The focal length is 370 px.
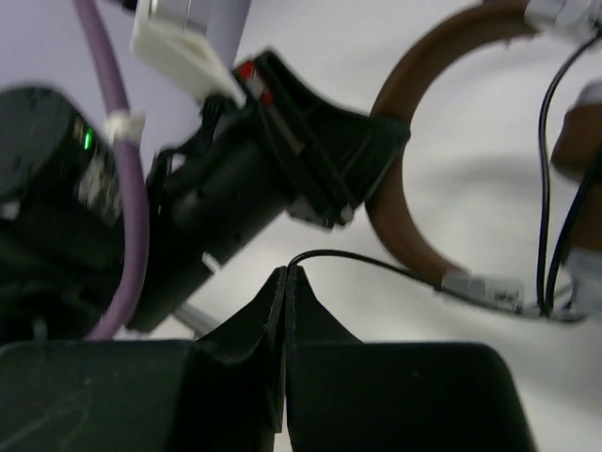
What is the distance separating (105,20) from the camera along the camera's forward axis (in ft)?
2.00

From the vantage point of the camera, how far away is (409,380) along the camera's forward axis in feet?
0.10

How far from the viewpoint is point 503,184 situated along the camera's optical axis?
0.29 meters

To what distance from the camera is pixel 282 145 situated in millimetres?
179

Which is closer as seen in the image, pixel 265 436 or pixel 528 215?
pixel 265 436

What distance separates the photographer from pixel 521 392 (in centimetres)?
25.4

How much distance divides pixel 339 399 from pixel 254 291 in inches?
18.64

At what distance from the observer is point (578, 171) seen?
15.4cm

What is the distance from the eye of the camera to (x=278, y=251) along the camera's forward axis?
1.556 feet

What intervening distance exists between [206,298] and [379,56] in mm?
416

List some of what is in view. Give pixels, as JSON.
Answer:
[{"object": "thin black cable", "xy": [350, 254]}]

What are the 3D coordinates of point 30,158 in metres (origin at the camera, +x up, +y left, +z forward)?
(0.020, 0.078, 0.105)

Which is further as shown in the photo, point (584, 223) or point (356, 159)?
point (356, 159)

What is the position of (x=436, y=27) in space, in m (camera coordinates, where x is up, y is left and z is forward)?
(0.112, -0.075, 0.206)

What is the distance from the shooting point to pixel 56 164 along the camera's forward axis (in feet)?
0.35

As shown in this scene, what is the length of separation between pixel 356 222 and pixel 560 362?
21.3cm

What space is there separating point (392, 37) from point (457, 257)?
10.44 inches
